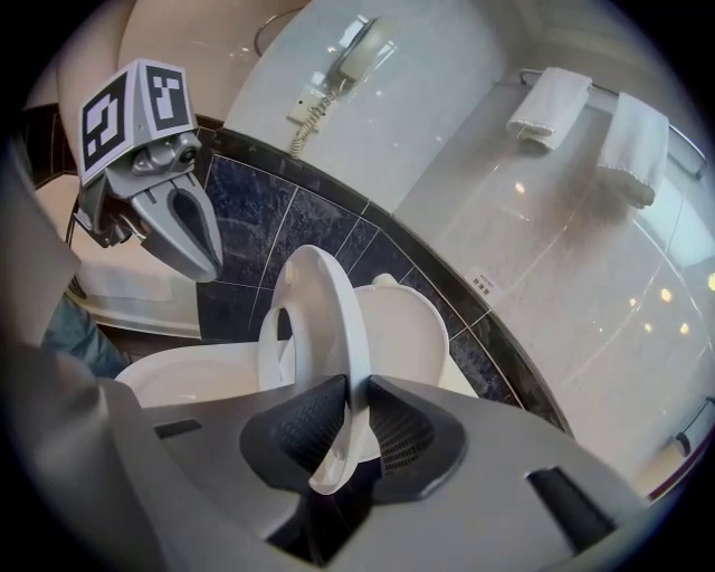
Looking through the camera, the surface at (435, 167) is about 46.7 cm away.
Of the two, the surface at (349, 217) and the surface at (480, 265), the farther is the surface at (349, 217).
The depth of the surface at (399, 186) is 51.8 cm.
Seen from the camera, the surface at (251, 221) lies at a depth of 42.2 cm.
